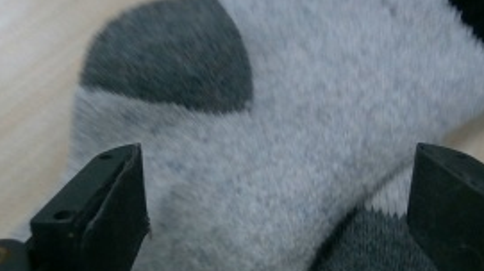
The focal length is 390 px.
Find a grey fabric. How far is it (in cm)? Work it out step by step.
Position in the image: (166, 54)
Edge pixels: (98, 34), (248, 59)
Size in pixels = √((248 - 98)² + (59 - 34)²) = 152 px
True size ≈ 5.2 cm
Distance = focal length · true size / size in pixels = 390 · 5.2 / 152 = 13.3 cm
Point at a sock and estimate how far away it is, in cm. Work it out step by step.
Position in the image: (279, 88)
Edge pixels: (104, 32), (327, 235)
Size in pixels = √((327 - 104)² + (235 - 32)²) = 302 px
True size ≈ 10.0 cm
Distance = focal length · true size / size in pixels = 390 · 10.0 / 302 = 12.9 cm
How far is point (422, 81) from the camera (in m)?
0.143
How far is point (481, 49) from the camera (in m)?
0.152
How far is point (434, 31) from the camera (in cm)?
15.2
